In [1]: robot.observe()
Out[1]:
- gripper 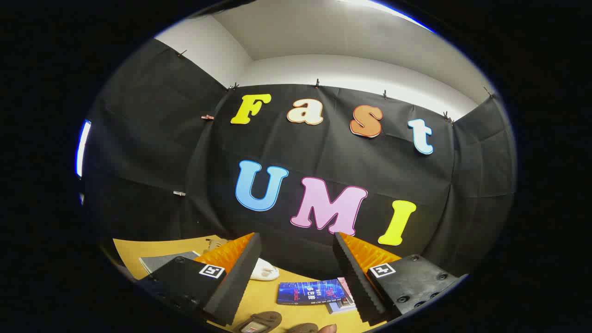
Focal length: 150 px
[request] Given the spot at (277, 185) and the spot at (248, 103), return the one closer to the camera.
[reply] The spot at (277, 185)
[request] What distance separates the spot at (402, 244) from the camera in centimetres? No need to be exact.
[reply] 62 centimetres
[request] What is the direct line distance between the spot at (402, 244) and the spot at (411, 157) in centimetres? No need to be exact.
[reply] 59 centimetres
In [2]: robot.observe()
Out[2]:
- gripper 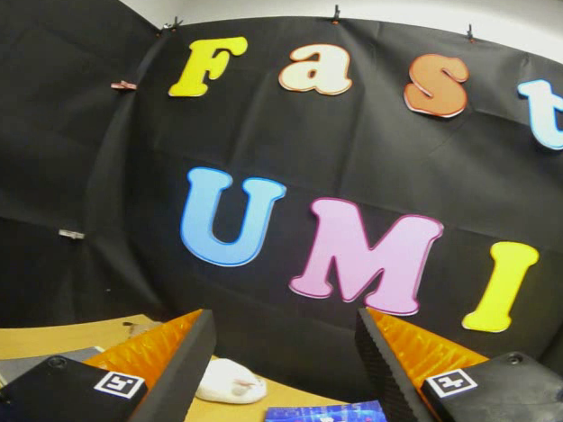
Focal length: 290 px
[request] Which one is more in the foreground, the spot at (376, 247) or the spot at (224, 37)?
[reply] The spot at (376, 247)
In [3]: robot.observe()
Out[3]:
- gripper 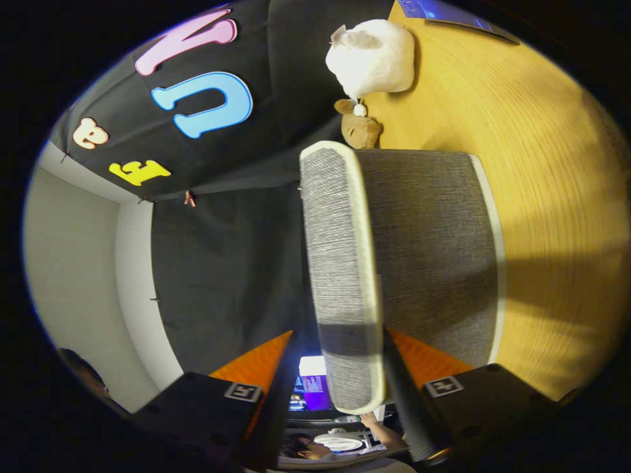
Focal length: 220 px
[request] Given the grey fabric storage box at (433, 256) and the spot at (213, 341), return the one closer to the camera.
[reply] The grey fabric storage box at (433, 256)
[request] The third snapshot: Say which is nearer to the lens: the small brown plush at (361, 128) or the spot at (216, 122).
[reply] The small brown plush at (361, 128)
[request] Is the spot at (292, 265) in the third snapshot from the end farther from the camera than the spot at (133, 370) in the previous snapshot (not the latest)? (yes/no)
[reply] Yes
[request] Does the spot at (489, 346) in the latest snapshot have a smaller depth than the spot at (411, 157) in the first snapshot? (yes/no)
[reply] Yes
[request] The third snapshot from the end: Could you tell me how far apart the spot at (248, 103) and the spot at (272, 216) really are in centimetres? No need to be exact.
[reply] 100 centimetres
